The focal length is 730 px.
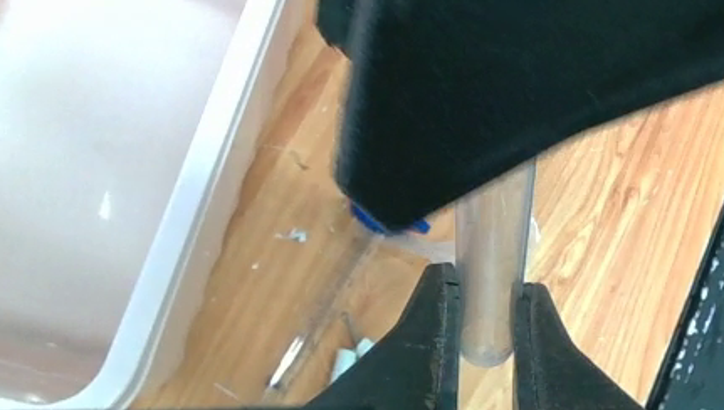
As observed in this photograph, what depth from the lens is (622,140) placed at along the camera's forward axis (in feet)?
1.464

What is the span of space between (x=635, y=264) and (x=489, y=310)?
1.074 ft

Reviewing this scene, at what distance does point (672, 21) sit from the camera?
0.074 m

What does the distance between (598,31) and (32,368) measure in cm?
38.1

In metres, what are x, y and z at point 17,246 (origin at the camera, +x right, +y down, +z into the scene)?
(-0.183, 0.022, 0.433)

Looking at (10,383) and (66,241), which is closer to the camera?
(10,383)

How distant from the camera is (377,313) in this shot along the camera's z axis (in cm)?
41.9

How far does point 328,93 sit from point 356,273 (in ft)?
0.377

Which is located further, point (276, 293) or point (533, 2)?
point (276, 293)

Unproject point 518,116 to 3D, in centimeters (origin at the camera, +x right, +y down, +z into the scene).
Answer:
(1.8, -1.0, 8.1)

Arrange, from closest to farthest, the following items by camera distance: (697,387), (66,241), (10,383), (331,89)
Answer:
(10,383), (697,387), (66,241), (331,89)

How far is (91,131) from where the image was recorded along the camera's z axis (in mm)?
451

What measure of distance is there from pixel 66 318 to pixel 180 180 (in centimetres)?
17.0

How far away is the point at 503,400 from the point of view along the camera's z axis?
403 mm

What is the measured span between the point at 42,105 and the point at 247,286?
6.32 inches

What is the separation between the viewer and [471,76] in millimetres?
78

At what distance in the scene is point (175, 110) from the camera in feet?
1.490

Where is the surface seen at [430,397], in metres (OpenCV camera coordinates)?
(0.008, 0.023, 0.085)

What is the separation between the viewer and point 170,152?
0.446 meters

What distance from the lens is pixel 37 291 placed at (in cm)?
42.5

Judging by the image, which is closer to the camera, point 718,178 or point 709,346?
point 709,346

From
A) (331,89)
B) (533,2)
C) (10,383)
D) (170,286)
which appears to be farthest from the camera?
(331,89)

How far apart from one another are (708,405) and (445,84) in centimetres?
39.4
